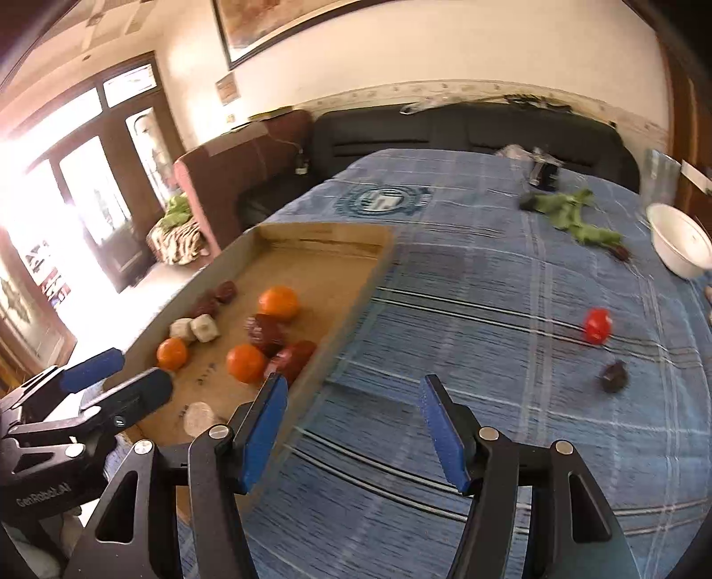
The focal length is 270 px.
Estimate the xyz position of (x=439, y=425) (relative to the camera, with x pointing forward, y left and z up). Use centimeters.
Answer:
(8.7, -3.1, -4.2)

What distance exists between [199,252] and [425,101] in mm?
1661

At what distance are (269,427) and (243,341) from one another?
17.2 cm

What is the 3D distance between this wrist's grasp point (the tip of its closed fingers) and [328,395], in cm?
7.2

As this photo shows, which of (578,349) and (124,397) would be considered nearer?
(124,397)

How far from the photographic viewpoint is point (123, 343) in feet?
5.169

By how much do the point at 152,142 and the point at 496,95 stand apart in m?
3.405

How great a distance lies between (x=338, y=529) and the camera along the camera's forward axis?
122 mm

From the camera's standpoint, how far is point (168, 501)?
0.051m

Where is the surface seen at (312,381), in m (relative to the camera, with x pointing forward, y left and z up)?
(0.178, 0.026, -0.050)

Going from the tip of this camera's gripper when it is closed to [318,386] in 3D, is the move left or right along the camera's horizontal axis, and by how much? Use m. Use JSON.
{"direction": "left", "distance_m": 0.025}

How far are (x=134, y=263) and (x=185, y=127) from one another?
5.671 feet

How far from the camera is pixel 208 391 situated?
0.208m

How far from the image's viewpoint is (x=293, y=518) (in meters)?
0.130

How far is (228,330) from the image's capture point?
25.9 cm

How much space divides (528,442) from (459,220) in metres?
0.287

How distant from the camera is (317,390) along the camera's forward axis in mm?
194

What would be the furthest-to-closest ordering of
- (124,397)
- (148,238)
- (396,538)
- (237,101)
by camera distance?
(148,238), (237,101), (396,538), (124,397)

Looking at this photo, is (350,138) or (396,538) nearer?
(396,538)

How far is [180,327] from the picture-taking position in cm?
24.4

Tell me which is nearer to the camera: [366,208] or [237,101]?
[366,208]

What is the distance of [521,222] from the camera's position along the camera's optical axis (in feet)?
1.000

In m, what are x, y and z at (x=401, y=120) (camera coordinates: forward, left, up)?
(1.150, -0.255, 0.955)

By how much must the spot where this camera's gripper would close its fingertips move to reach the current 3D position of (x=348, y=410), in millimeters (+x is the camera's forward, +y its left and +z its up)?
(52, 3, -35)

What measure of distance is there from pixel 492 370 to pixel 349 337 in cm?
11.9

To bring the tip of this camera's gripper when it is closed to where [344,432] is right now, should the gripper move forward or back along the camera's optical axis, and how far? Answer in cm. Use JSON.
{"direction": "forward", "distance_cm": 4.1}

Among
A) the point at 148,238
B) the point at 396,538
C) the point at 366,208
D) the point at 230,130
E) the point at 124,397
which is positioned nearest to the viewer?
the point at 124,397
